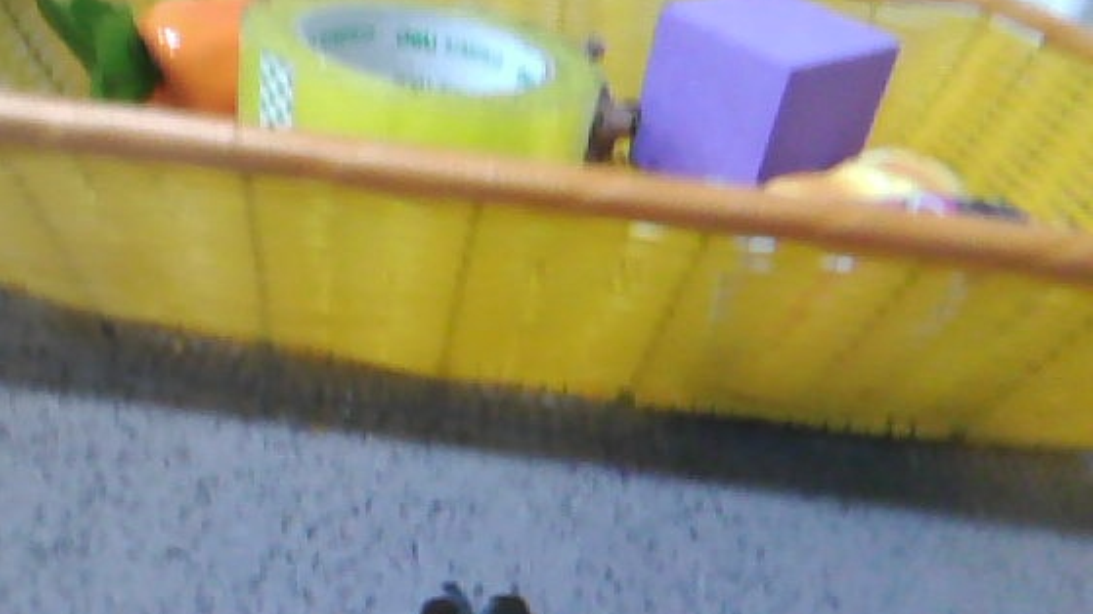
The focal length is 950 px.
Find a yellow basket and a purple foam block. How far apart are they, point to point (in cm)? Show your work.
Yellow basket: pixel (595, 282), depth ≈ 19.9 cm
Purple foam block: pixel (765, 81), depth ≈ 31.6 cm
Difference across the image ≈ 10.7 cm
Depth difference = 31.6 - 19.9 = 11.7 cm
Total distance = √(difference across the image² + depth difference²) = √(10.7² + 11.7²) = 15.9 cm
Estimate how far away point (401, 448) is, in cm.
22.7
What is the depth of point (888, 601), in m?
0.21
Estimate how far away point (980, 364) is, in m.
0.21
